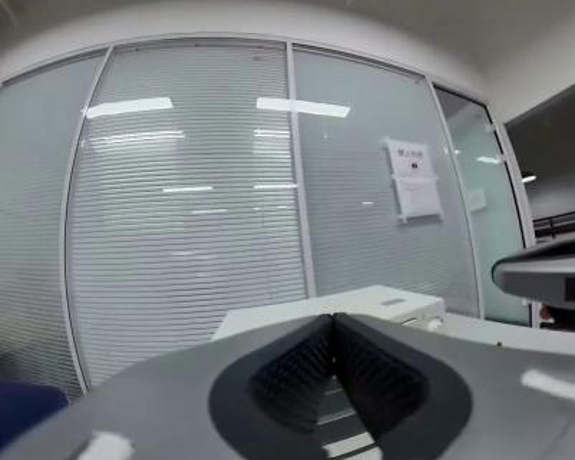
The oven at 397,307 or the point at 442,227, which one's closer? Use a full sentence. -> Depth-wise, of the point at 442,227 and the oven at 397,307, the nearer is the oven at 397,307.
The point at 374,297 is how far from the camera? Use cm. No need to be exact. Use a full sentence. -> The distance from the camera to the point at 374,297 is 45 cm.
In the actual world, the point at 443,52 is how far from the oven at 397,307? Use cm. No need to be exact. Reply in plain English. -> Straight-line distance, the point at 443,52 to the oven at 397,307: 239 cm.
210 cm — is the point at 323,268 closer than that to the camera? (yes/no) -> yes
